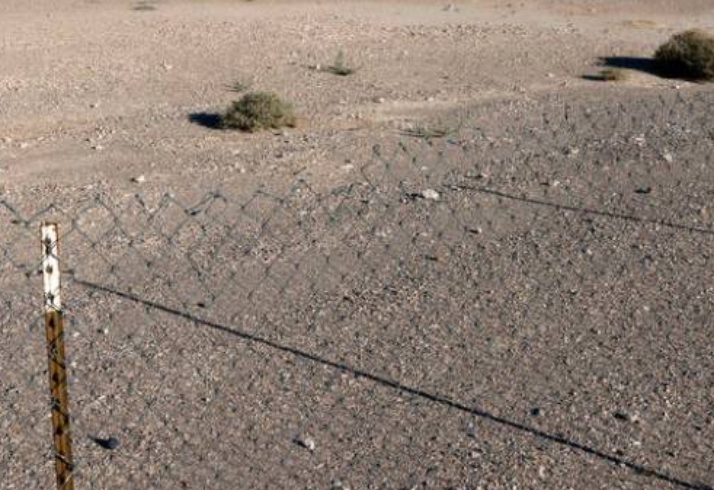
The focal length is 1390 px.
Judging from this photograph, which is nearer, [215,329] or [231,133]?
[215,329]

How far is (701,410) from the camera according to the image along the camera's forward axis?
736 centimetres

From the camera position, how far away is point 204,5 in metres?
24.3

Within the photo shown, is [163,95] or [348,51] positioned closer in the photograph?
[163,95]

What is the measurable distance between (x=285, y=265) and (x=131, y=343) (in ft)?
5.65

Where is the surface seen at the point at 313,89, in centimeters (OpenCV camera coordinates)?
(-52, -185, 1648)

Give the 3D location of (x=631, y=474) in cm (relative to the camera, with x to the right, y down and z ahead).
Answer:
(130, 108, 666)

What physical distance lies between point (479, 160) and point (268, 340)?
4663mm

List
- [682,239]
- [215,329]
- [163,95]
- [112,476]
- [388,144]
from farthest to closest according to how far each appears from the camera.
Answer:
[163,95], [388,144], [682,239], [215,329], [112,476]

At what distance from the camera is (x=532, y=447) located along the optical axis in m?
6.97

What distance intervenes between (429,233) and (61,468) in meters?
6.47

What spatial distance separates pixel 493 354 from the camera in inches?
322

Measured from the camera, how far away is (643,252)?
392 inches

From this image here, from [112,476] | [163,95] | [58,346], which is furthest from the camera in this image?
[163,95]

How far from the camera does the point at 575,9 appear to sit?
935 inches

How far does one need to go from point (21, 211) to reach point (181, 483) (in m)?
4.80

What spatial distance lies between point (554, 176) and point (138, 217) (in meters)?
3.59

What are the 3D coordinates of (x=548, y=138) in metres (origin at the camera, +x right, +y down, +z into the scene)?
(1.86, -1.03, 13.39)

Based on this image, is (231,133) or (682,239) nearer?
(682,239)

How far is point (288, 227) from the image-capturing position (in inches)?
415

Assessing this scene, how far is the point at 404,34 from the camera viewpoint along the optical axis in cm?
2093

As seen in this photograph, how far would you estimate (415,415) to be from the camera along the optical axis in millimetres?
7354

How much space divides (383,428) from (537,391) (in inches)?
37.9
